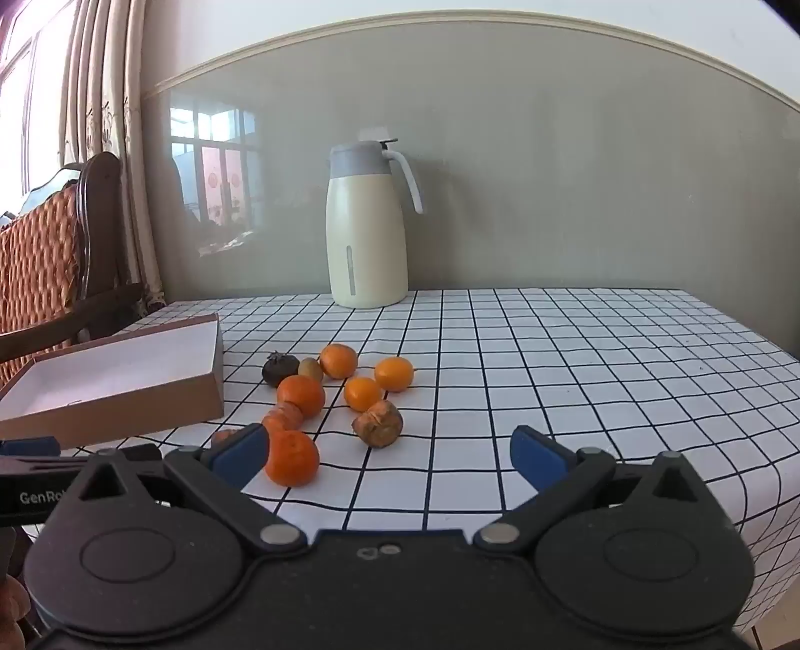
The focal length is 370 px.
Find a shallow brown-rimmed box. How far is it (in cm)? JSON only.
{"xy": [120, 402], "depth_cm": 27.2}
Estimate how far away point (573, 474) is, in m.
0.07
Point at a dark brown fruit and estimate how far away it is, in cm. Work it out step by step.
Location: (279, 366)
Opposite edges: (270, 385), (289, 354)
Size in pixels = sqrt((289 - 270)^2 + (385 - 354)^2) = 36 px
True size: about 3.8 cm
Distance = focal length * true size / size in pixels = 370 * 3.8 / 36 = 39.1 cm
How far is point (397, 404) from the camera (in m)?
0.33
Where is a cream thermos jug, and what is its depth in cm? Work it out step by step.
Location: (368, 265)
Opposite edges: (326, 224), (403, 224)
Size in pixels = 403 - 326 = 77 px
True size: about 12.6 cm
Distance = focal length * true size / size in pixels = 370 * 12.6 / 77 = 60.5 cm
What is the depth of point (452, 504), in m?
0.21
